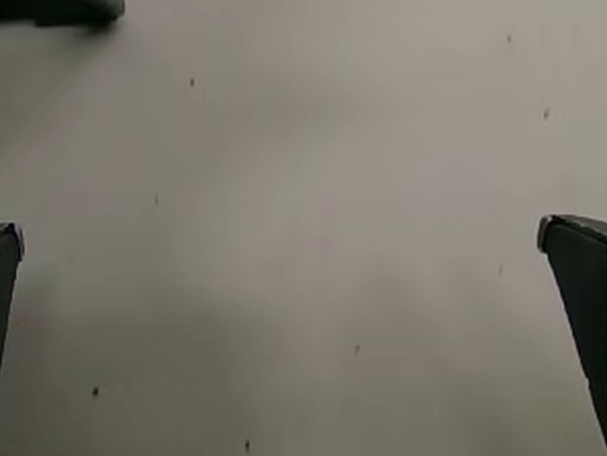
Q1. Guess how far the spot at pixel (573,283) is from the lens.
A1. 10.2 centimetres

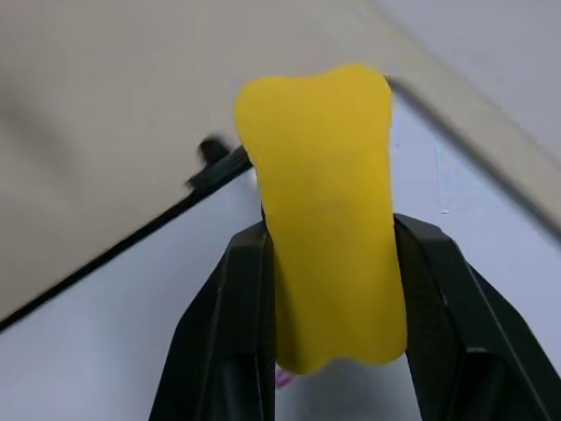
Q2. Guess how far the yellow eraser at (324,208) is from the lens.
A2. 8.8 centimetres

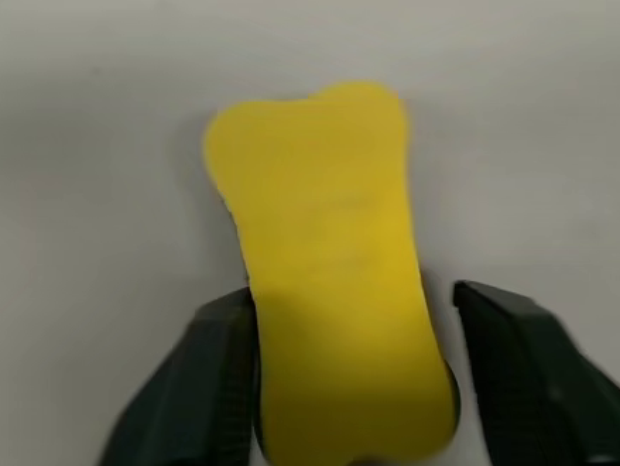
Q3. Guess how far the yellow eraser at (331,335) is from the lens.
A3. 9.1 centimetres

